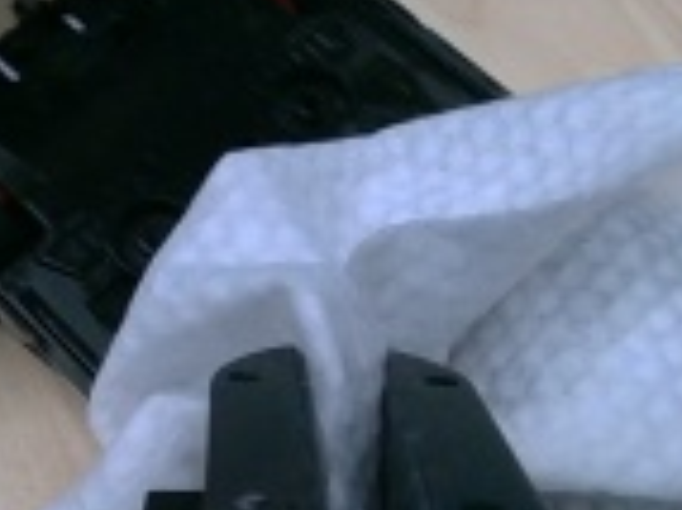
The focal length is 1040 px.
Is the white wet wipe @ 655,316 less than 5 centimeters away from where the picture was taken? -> no
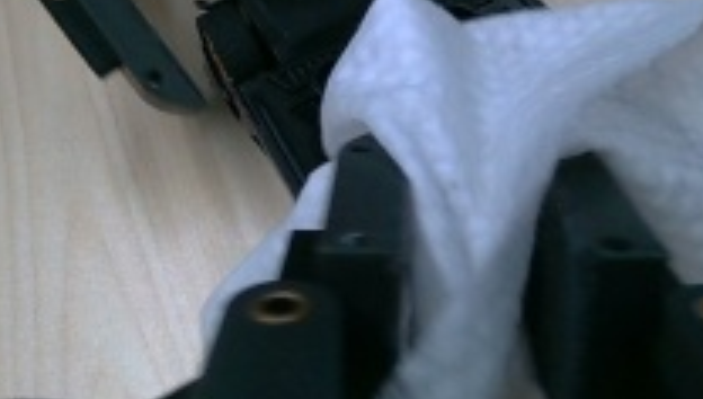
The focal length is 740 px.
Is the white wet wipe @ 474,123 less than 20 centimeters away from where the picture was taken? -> yes
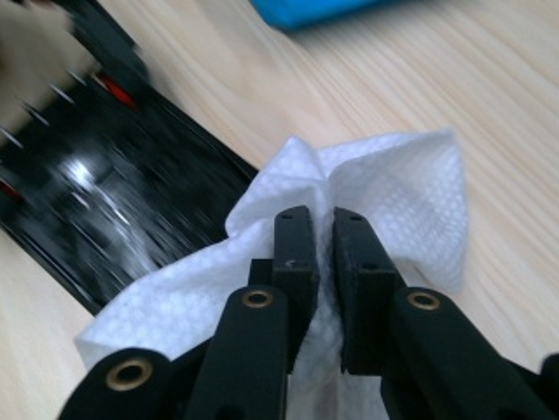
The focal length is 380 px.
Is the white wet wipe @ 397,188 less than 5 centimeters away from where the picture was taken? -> no
